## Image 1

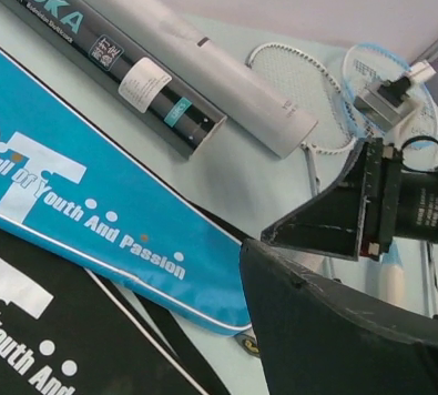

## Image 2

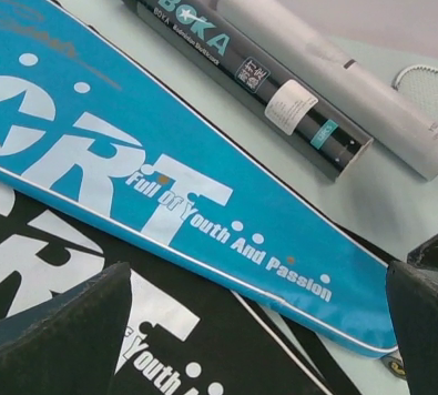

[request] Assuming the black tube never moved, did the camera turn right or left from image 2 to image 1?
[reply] right
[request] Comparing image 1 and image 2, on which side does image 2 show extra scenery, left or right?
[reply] left
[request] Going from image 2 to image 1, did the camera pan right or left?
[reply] right
